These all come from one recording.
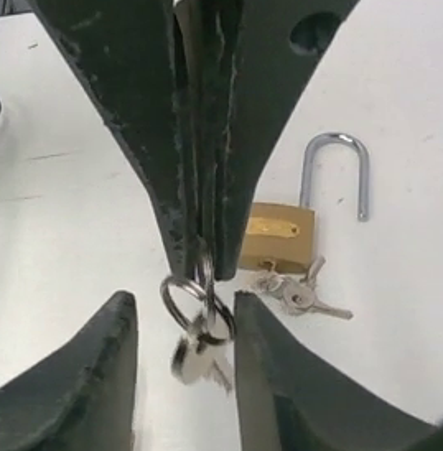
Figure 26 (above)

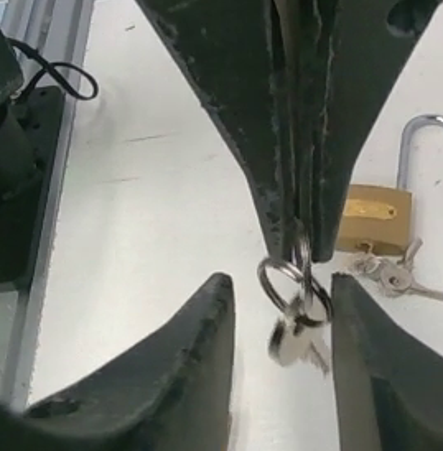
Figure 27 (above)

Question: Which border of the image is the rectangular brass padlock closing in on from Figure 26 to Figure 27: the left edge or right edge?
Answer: right edge

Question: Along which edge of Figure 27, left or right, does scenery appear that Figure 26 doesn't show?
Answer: left

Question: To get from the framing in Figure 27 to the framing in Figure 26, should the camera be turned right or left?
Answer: right

